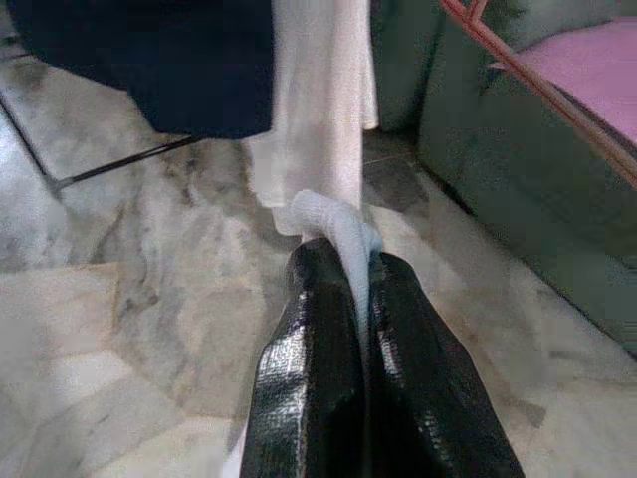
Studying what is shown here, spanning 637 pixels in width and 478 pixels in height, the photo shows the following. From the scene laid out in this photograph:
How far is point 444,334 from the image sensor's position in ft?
0.219

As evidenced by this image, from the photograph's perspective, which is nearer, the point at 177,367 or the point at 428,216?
the point at 177,367

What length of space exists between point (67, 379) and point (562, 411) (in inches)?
36.63

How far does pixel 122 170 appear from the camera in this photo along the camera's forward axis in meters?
1.022

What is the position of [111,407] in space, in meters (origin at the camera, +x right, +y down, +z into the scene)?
(-0.365, 0.291, 0.690)

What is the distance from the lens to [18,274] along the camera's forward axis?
0.828m

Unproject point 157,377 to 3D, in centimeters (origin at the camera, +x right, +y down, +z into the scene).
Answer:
(-30.0, 25.1, 72.5)

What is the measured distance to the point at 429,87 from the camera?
957 mm

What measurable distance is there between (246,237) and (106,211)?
33.4 cm

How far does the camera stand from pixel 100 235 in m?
0.896

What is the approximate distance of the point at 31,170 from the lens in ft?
3.263

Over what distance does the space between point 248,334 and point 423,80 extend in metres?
0.711

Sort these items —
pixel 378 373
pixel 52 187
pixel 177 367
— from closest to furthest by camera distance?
pixel 378 373
pixel 177 367
pixel 52 187

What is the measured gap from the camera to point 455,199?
3.509 feet

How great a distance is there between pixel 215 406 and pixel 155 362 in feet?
0.464

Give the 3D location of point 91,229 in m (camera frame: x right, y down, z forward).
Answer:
(-0.524, -0.020, 0.903)

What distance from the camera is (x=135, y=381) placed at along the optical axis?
71.8 cm

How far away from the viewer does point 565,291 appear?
874 millimetres

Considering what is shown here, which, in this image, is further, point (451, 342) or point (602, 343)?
point (602, 343)

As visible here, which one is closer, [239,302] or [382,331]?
[382,331]

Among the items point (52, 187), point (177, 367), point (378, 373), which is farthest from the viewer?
point (52, 187)

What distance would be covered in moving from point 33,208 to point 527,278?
45.56 inches

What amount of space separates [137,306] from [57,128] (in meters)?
0.644
